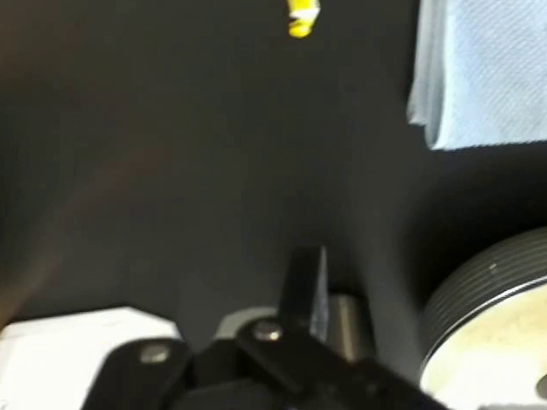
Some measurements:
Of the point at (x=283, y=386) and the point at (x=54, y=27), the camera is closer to the point at (x=283, y=386).
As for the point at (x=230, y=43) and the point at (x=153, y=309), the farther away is the point at (x=153, y=309).
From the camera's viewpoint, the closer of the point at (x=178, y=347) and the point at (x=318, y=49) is the point at (x=178, y=347).
